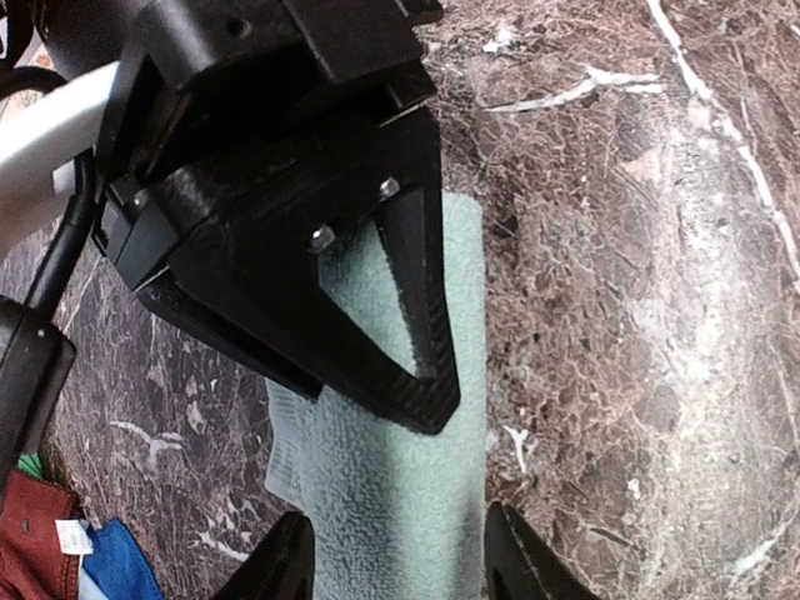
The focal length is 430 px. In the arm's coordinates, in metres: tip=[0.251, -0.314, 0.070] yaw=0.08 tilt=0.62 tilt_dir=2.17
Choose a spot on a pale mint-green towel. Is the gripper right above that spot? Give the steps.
Pale mint-green towel: at (381, 499)
Where the gripper would land: (413, 513)
Gap right in the picture ≈ -0.009 m
Gap up in the picture ≈ 0.004 m
Picture right, in the arm's axes = (cos(yaw), sin(yaw)) = (cos(0.08), sin(0.08)) = (0.997, 0.080)
Picture up, in the arm's axes = (-sin(yaw), cos(yaw)) = (-0.080, 0.997)
Move = gap right × picture right + gap up × picture up = -0.009 × (0.997, 0.080) + 0.004 × (-0.080, 0.997) = (-0.009, 0.003) m
Goal = tip + move = (0.251, -0.314) + (-0.009, 0.003) = (0.242, -0.311) m
Distance to move = √((-0.009)² + 0.003²) = 0.009 m
Lined up (within 0.02 m)? 0.009 < 0.02, so yes
